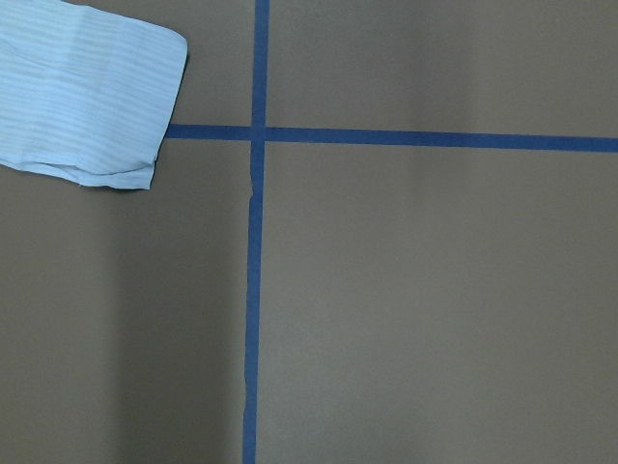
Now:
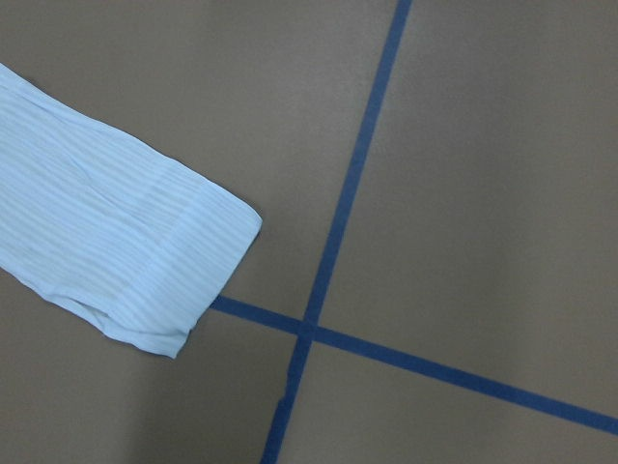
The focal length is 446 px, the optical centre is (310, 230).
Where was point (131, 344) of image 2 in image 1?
[107, 186]
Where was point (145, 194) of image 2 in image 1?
[70, 48]
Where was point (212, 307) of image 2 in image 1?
[168, 136]
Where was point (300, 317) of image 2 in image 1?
[249, 123]
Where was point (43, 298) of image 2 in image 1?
[15, 168]
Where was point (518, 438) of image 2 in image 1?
[462, 176]
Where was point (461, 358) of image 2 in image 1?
[399, 121]
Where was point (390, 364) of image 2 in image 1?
[338, 143]
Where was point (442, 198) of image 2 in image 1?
out of view
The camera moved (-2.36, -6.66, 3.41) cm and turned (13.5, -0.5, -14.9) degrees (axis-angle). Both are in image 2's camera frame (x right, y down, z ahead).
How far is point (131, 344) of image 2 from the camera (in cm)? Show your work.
Same point in image 1: (107, 186)
Lens distortion: small
With the camera's turn undone = (107, 186) rotated by (-13.5, 0.5, 14.9) degrees = (118, 240)
Disparity in y = 240 − 344 = -104 px
Pixels from centre = 240 − 230 = 10 px
Depth = (focal length × move down − pixels from centre × move ahead) / disparity = (446 × (-6.66) − 10 × 3.41) / (-104) = (-2970.36 − 34.1) / (-104) = -3004.46 / (-104) = 28.9 cm
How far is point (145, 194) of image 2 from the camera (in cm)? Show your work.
Same point in image 1: (70, 48)
Lens distortion: small
With the camera's turn undone = (70, 48) rotated by (-13.5, 0.5, 14.9) degrees = (131, 112)
Disparity in y = 112 − 194 = -82 px
Pixels from centre = 112 − 230 = -118 px
Depth = (focal length × move down − pixels from centre × move ahead) / disparity = (446 × (-6.66) − (-118) × 3.41) / (-82) = (-2970.36 − (-402.38)) / (-82) = -2567.98 / (-82) = 31.3 cm
